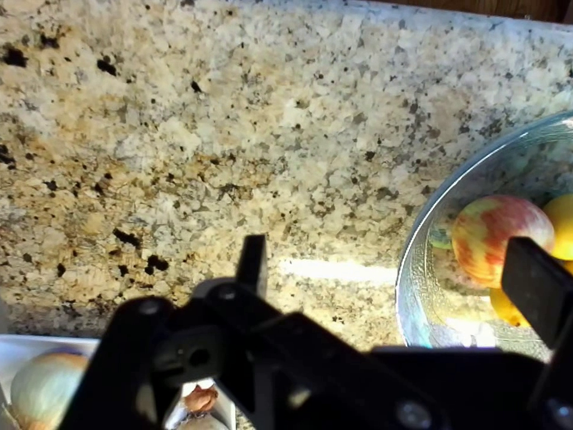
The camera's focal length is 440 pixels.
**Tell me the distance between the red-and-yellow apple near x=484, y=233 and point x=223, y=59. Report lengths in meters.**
About 0.265 m.

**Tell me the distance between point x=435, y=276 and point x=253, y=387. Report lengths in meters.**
About 0.400 m.

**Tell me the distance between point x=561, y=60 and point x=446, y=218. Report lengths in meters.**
About 0.167 m.

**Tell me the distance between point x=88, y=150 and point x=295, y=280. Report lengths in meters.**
About 0.244 m.

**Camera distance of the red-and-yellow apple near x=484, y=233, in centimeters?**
35.7 cm, roughly.

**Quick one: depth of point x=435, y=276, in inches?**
Its depth is about 18.2 in.

